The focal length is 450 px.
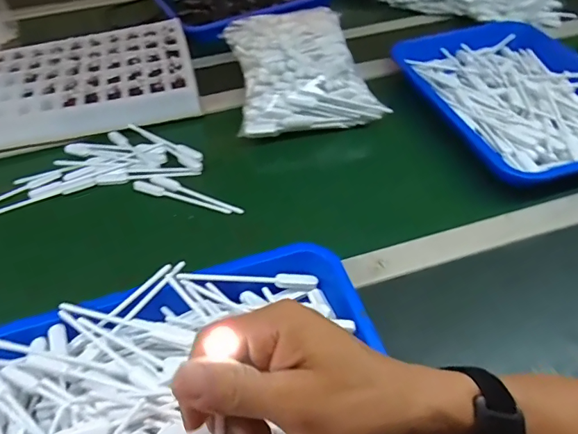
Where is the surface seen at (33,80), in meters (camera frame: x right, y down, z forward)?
(-0.420, -0.225, 0.740)

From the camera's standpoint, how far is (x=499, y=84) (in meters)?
0.70

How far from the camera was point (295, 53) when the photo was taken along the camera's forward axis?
67.7 centimetres

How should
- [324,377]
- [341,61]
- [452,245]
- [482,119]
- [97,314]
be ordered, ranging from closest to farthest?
1. [324,377]
2. [97,314]
3. [452,245]
4. [482,119]
5. [341,61]

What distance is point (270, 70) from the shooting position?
66.0cm

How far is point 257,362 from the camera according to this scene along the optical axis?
0.24m

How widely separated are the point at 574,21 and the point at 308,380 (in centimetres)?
91.3

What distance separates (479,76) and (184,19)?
0.58 m

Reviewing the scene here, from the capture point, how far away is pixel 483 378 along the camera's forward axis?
27.9cm

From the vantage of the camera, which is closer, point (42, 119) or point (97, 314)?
point (97, 314)

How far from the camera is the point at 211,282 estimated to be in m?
0.46

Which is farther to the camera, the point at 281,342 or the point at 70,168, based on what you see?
the point at 70,168

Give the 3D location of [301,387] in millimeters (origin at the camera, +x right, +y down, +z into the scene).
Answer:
(6, 84, 225)

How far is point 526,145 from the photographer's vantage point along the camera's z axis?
59.8 cm

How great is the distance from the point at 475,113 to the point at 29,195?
2.082 feet

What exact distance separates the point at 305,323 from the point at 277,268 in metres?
0.24

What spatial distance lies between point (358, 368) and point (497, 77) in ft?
2.07

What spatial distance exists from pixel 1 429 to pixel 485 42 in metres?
0.87

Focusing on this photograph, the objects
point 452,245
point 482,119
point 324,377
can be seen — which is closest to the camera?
point 324,377

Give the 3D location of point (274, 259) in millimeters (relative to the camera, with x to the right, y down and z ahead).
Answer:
(-16, 45, 477)

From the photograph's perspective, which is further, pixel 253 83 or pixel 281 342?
pixel 253 83

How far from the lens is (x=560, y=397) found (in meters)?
0.29

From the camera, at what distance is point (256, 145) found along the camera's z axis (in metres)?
0.69
